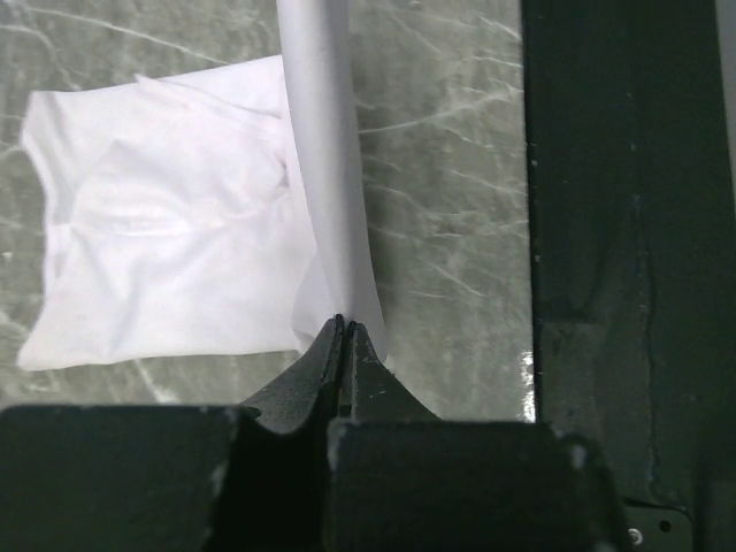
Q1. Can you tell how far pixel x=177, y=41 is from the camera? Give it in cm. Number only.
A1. 36.0

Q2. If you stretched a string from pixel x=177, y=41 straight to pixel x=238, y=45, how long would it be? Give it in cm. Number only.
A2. 5.4

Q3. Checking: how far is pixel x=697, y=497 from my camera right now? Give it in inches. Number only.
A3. 10.3

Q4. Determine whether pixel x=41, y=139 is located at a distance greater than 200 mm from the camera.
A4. Yes

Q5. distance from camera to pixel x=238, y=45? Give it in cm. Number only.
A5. 35.0

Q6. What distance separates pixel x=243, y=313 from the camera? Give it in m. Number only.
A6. 0.328

